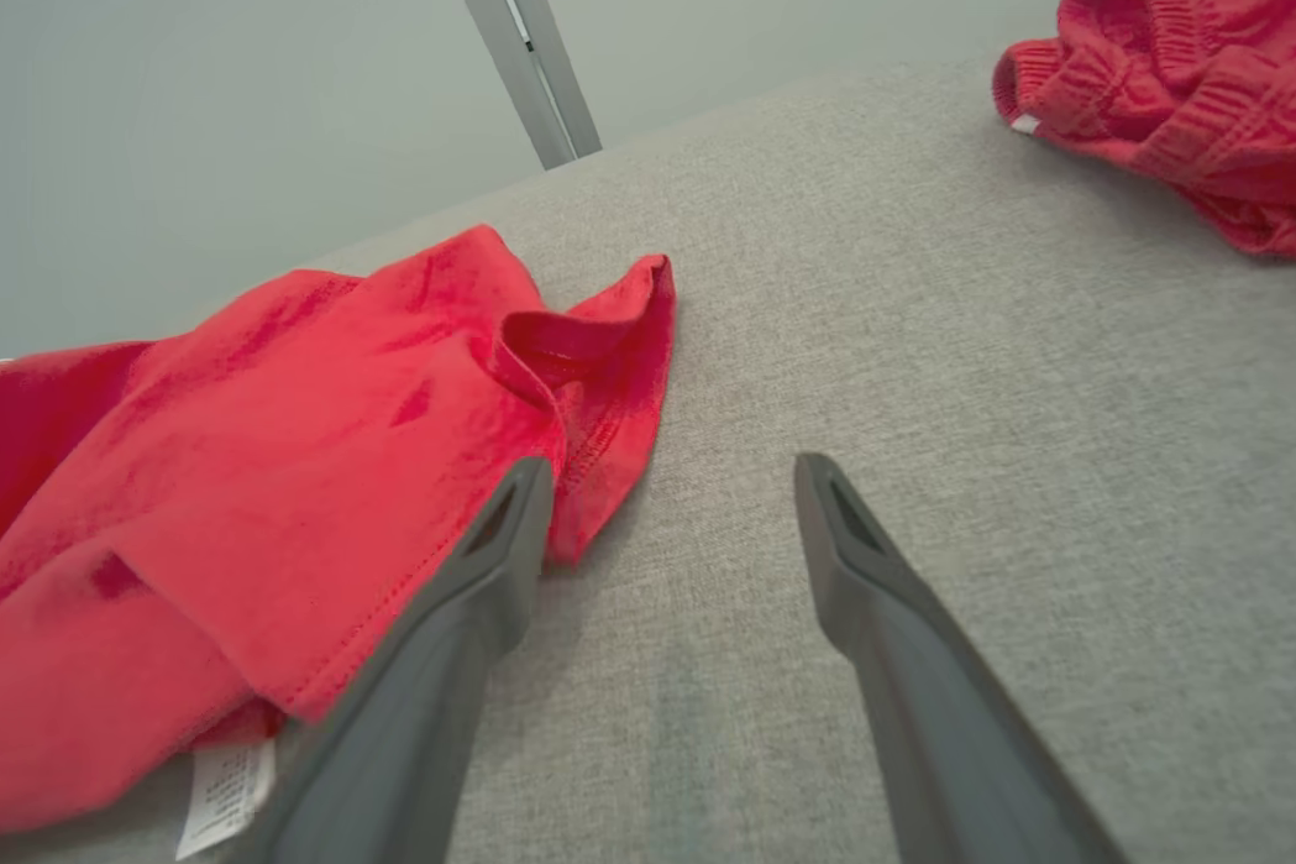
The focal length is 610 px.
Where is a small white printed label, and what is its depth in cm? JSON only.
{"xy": [226, 791], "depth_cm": 15.3}
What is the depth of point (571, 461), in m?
0.171
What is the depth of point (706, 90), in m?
0.667
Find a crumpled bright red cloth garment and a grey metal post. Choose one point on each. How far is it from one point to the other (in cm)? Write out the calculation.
Crumpled bright red cloth garment: at (229, 451), depth ≈ 20.8 cm
Grey metal post: at (531, 67), depth ≈ 64.2 cm
Gap across the image ≈ 38.7 cm
Depth gap = 64.2 − 20.8 = 43.4 cm
Straight-line distance = √(gap across the image² + depth gap²) = √(38.7² + 43.4²) = 58.1 cm
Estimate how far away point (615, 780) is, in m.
0.127
